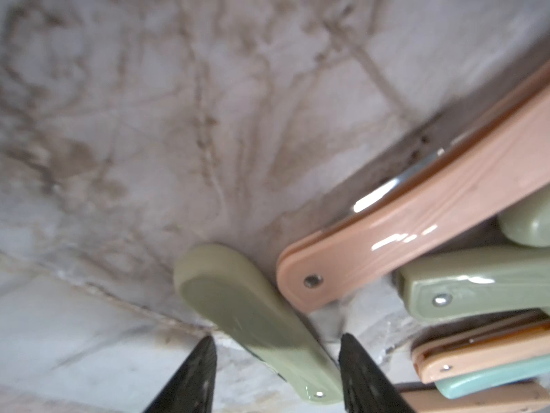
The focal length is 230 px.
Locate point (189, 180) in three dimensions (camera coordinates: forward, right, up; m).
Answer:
(0.058, -0.021, 0.006)

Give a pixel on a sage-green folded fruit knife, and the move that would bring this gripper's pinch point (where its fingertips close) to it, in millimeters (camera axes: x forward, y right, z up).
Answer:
(254,321), offset (-24, -7, 21)

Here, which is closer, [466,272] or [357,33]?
[357,33]

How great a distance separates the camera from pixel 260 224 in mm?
65

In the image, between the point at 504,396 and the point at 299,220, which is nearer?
the point at 299,220

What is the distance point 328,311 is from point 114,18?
9.2 cm

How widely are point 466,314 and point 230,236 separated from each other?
77 millimetres

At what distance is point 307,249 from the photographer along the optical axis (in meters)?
0.060

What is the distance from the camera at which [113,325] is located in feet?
0.269

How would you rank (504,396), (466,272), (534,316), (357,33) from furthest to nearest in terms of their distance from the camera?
1. (504,396)
2. (534,316)
3. (466,272)
4. (357,33)

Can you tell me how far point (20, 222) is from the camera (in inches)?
2.41

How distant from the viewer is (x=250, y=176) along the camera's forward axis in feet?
0.190

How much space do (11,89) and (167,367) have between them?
0.323 feet

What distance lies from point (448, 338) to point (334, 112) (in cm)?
9.8

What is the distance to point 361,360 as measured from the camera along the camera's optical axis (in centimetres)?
7.4

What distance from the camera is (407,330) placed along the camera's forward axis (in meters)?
0.092

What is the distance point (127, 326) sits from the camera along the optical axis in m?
0.083

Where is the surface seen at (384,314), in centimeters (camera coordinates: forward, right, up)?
(8.6, 4.1, -3.8)
